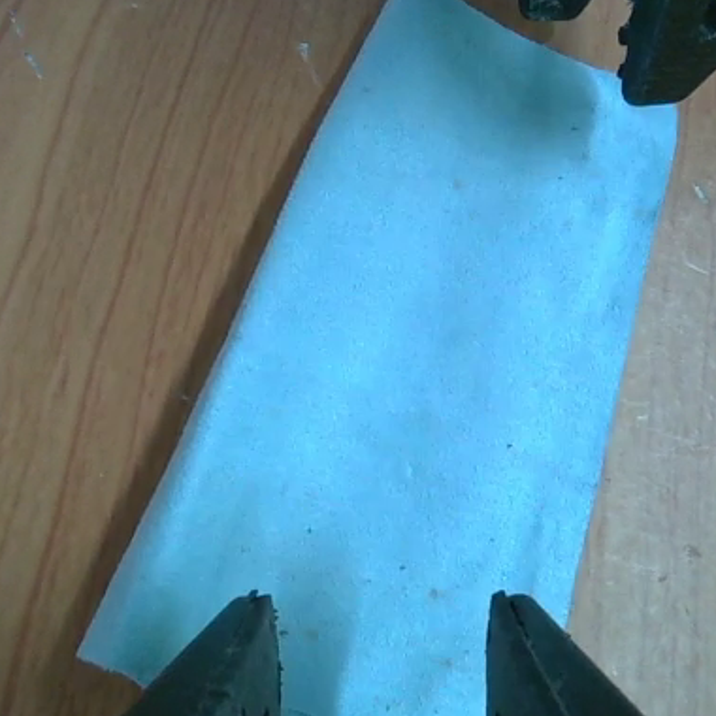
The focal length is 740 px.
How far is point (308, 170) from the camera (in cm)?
14.2
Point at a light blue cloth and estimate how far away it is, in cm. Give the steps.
Location: (389, 456)
Edges: (238, 319), (596, 483)
Size in pixels = √((596 − 238)² + (483 − 319)²) = 394 px
Actual size ≈ 7.3 cm
Distance = focal length × actual size / size in pixels = 740 × 7.3 / 394 = 13.7 cm
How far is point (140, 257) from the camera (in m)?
0.135
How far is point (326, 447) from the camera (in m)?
0.130
